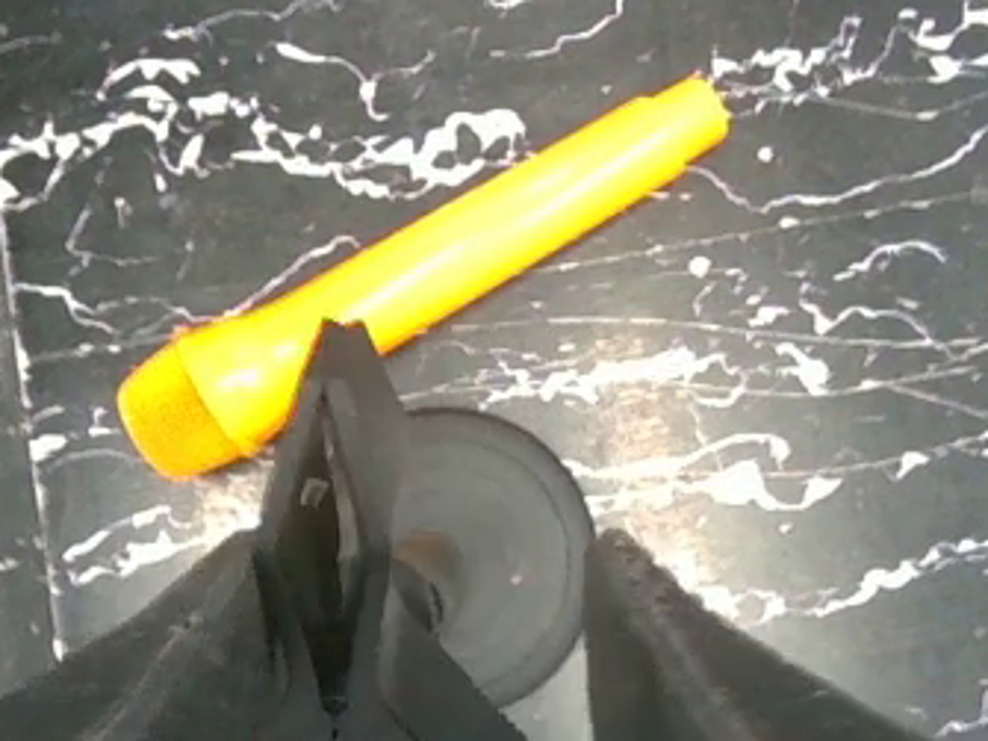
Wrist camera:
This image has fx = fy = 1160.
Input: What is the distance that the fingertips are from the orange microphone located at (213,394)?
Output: ~244 millimeters
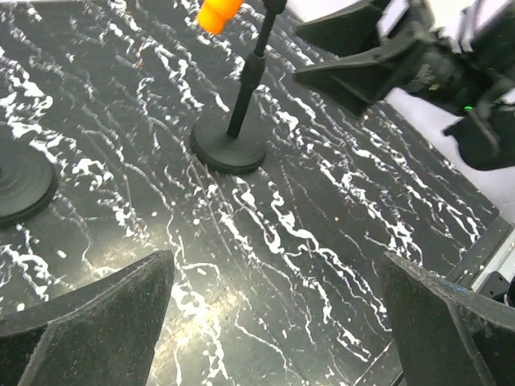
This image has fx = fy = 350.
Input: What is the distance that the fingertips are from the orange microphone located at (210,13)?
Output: ~275 millimeters
